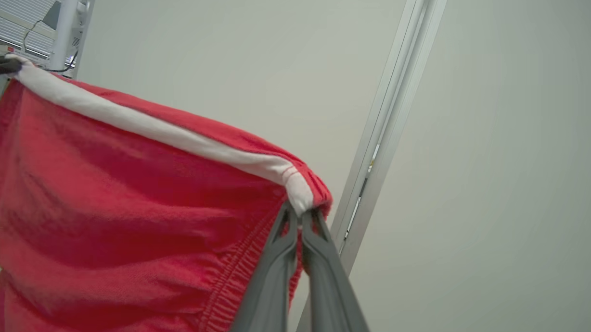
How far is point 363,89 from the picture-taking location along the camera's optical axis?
20.60 inches

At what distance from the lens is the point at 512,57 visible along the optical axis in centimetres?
43.2

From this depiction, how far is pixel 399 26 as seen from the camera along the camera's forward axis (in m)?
0.506

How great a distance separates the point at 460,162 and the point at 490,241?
158mm

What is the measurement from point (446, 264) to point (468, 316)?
0.104 metres

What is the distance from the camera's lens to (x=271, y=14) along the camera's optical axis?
0.564 meters

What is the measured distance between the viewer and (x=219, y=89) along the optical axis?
0.593 meters

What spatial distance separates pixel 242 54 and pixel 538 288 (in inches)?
30.11

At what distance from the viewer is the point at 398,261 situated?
475 mm

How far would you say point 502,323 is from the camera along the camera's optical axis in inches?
15.62

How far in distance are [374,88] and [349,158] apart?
157mm

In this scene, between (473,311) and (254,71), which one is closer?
(473,311)

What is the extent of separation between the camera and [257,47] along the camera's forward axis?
57.7cm

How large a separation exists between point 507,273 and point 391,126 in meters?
0.351

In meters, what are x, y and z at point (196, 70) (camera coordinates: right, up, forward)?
(-0.246, 0.235, 0.603)

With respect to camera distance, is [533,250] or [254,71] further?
[254,71]

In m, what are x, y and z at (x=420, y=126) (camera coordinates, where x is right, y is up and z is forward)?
(0.252, 0.080, 0.482)

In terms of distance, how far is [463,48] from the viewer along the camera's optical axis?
0.464 metres

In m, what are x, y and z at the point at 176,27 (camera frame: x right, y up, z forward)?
(-0.298, 0.347, 0.611)

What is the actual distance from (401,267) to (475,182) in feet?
0.720
